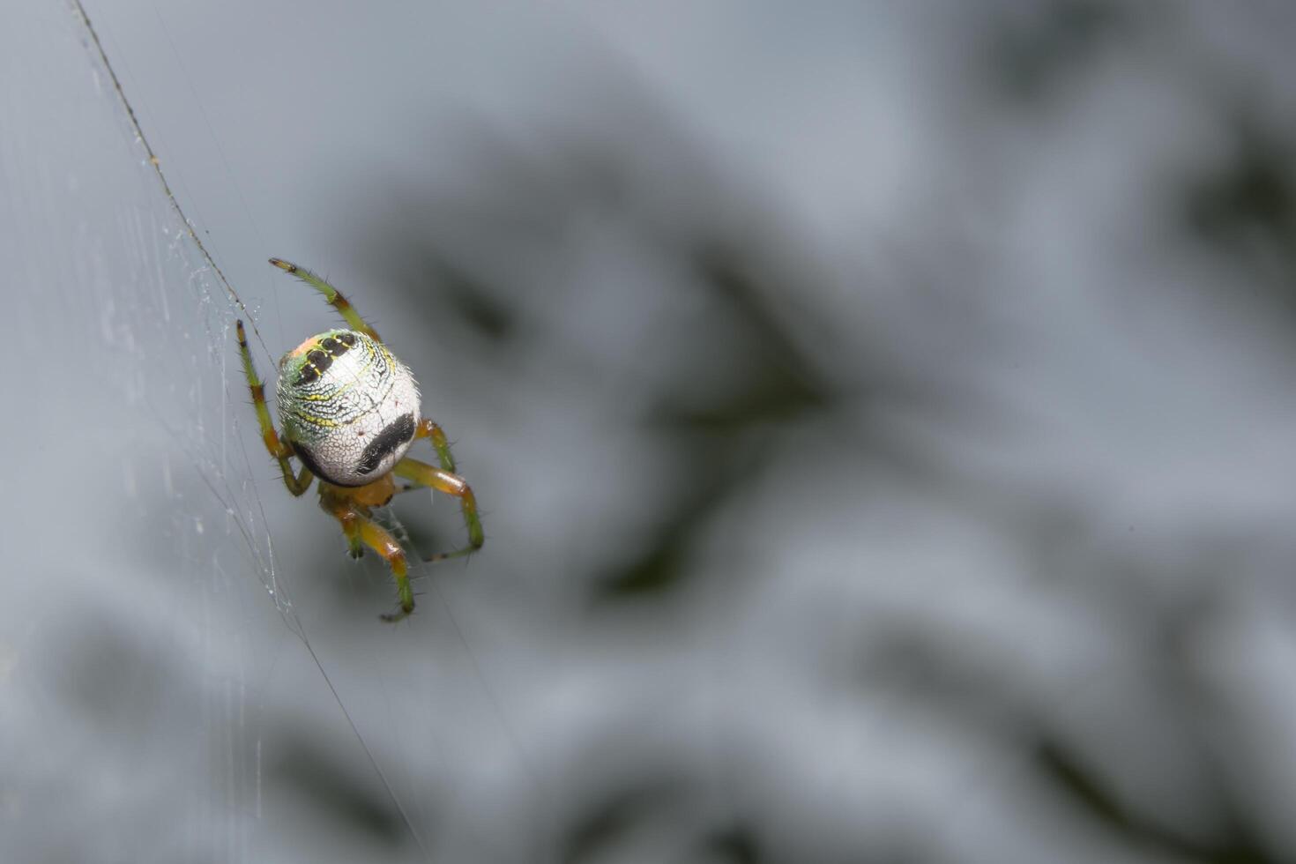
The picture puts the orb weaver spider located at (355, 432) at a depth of seven centimetres.
